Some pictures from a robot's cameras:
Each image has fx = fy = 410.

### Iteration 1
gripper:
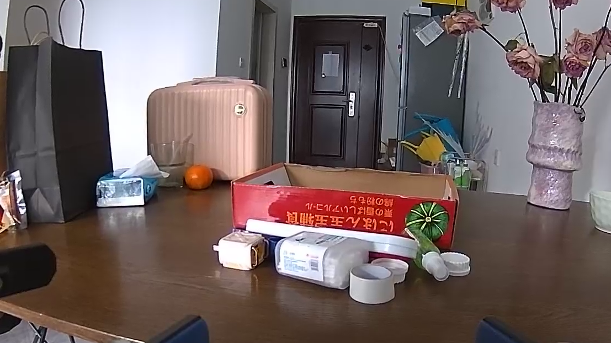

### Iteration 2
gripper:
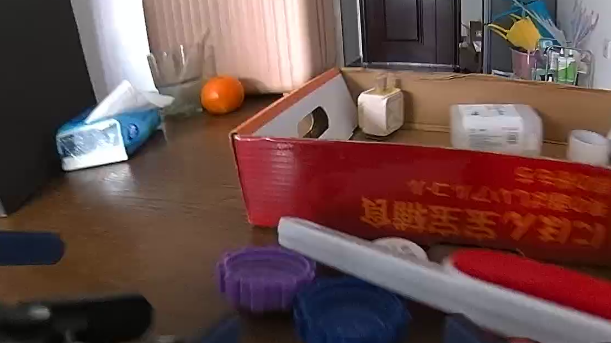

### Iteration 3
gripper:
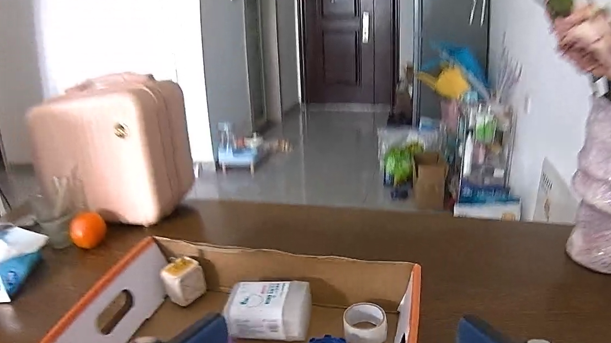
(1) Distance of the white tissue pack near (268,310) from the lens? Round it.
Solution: around 0.39 m
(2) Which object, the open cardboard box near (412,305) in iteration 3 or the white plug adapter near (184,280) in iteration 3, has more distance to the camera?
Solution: the white plug adapter
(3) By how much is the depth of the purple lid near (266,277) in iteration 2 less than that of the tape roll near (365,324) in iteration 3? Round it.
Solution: 0.22 m
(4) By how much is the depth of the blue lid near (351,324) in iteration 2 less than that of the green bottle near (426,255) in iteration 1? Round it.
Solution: 0.28 m
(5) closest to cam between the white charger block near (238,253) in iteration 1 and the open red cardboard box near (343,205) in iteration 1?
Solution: the white charger block
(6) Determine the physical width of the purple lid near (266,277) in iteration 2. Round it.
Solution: around 0.05 m
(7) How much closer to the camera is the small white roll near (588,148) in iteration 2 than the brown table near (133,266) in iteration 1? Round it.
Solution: 0.11 m
